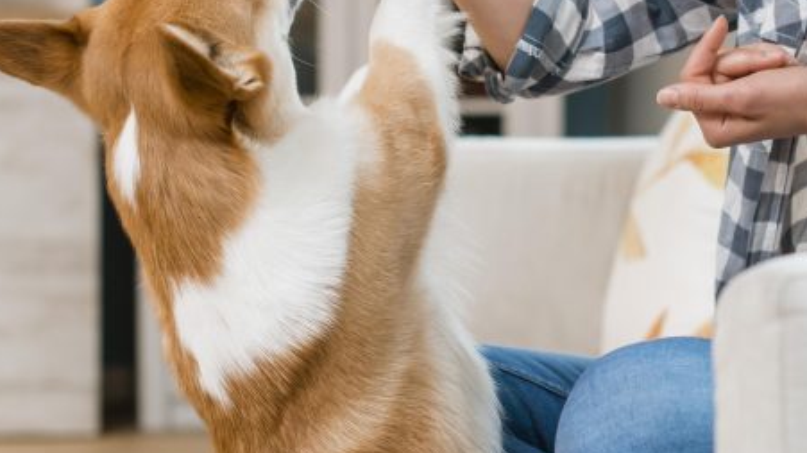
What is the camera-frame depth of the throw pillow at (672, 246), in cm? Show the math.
Opposite edges: (678, 115), (655, 338)
Physical size across the view ≈ 21.9 cm
Size in the image = sqrt((678 - 655)^2 + (338 - 115)^2) = 224 px
Focal length ≈ 2290 px
Depth = focal length * physical size / size in the image = 2290 * 21.9 / 224 = 223.9 cm
